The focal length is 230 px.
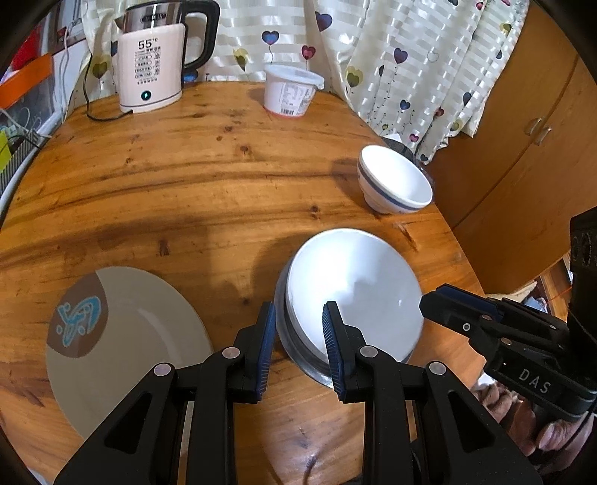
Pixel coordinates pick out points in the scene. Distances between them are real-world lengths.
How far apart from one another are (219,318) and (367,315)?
119mm

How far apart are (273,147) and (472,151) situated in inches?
35.65

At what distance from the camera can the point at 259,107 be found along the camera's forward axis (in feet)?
1.296

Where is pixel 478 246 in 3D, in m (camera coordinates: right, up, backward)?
(0.796, 0.015, -0.776)

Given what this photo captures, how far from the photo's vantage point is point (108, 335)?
0.393 ft

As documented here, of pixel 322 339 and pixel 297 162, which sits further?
pixel 297 162

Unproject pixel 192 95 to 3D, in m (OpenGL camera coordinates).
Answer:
(-0.228, 0.338, -0.378)

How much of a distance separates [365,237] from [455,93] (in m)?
0.903

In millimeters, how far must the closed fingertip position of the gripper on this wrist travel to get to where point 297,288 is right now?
16

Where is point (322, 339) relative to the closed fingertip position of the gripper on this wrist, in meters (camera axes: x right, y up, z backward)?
(0.016, -0.020, -0.002)

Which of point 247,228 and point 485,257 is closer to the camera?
point 247,228

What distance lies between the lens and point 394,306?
161mm

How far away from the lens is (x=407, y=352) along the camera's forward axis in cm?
14.0

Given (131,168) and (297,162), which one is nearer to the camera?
(131,168)

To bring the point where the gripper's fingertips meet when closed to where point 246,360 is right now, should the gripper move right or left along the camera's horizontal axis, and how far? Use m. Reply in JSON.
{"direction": "left", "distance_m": 0.018}

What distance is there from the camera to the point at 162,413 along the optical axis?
45 millimetres

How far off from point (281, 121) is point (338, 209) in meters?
0.225

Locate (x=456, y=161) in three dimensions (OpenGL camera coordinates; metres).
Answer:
(0.708, 0.391, -0.778)

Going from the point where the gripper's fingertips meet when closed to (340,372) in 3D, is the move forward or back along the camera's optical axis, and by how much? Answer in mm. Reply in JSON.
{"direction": "back", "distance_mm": 59}

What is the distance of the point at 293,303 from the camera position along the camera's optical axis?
0.441 feet

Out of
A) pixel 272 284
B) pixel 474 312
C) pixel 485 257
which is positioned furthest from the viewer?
pixel 485 257

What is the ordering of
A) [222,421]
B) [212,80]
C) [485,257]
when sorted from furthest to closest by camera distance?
[485,257], [212,80], [222,421]

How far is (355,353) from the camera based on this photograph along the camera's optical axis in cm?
7.8

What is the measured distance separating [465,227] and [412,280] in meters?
0.935

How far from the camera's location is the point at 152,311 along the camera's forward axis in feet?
0.452

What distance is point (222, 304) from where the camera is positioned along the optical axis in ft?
0.606

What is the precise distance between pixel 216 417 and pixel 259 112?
1.502ft
